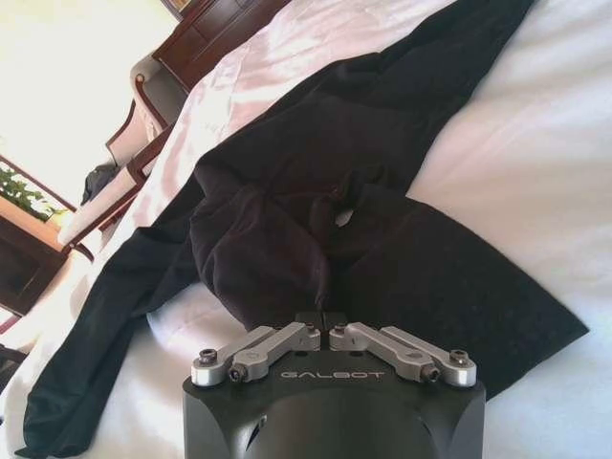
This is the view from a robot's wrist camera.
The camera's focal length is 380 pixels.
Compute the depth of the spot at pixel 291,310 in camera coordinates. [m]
0.230 meters
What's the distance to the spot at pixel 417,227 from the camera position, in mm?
224 millimeters
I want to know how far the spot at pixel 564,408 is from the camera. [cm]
13.9 centimeters
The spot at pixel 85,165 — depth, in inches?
149.0 inches
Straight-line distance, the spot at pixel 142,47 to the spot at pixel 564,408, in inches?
147.0 inches
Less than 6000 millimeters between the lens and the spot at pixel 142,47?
Yes
